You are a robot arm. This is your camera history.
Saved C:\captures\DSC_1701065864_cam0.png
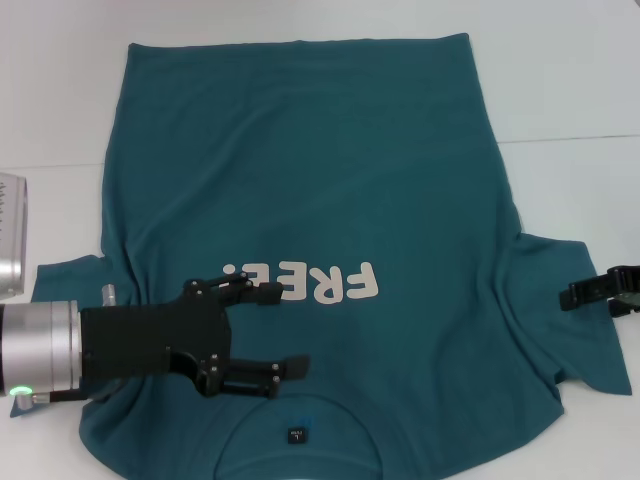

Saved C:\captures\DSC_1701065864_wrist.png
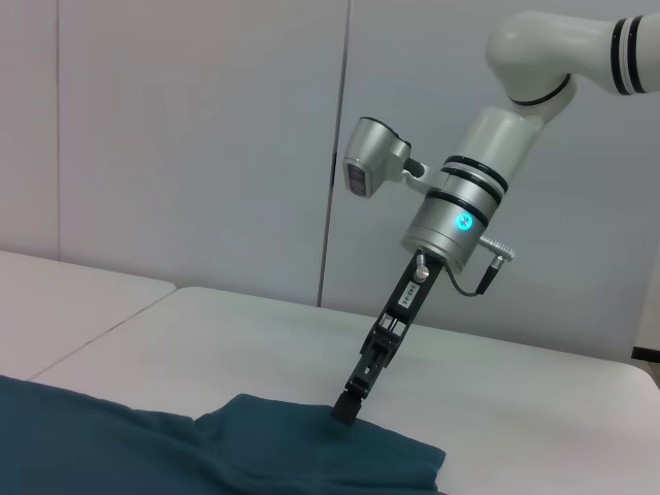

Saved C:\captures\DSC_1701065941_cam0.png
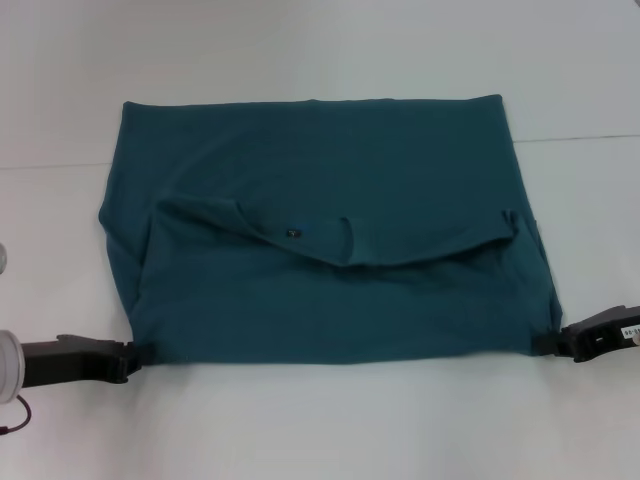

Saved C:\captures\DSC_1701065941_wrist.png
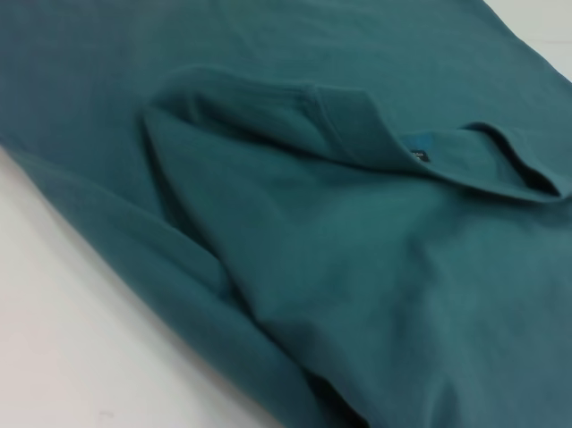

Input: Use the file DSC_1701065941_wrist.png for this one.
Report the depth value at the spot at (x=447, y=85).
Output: approximately 17.9 inches
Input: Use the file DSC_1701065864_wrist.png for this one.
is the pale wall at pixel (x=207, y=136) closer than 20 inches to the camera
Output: no
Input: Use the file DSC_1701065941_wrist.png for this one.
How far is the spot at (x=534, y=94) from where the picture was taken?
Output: approximately 19.4 inches
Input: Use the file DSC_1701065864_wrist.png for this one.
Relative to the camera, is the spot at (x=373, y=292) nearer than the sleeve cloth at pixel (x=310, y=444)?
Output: no
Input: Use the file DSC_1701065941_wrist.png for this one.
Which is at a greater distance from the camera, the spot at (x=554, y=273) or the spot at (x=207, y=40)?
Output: the spot at (x=207, y=40)
